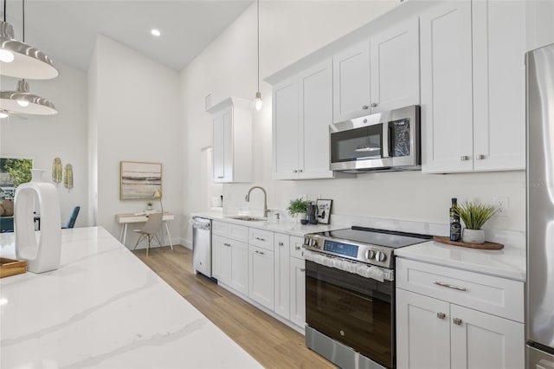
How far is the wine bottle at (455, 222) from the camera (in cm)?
199.6
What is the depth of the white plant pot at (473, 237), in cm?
190.6
